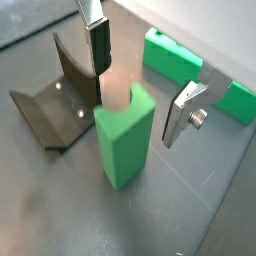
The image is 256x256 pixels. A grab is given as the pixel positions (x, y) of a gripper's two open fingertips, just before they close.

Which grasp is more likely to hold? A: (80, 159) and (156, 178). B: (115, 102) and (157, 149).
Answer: B

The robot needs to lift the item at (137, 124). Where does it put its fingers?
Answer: [[92, 121], [159, 137]]

